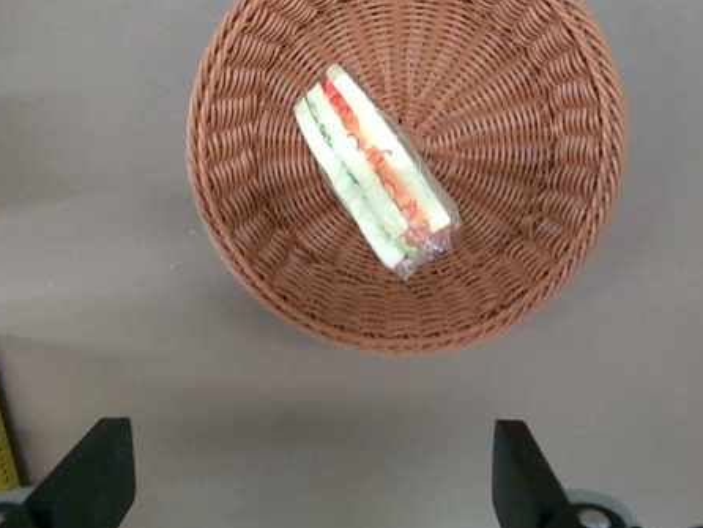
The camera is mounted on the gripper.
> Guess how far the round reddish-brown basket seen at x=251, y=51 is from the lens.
406 millimeters
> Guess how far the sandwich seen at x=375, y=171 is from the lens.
364 millimeters
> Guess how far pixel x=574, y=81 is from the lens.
397 millimeters
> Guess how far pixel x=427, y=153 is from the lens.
441 millimeters
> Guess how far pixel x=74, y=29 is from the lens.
444 millimeters
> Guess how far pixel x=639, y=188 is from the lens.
457 millimeters
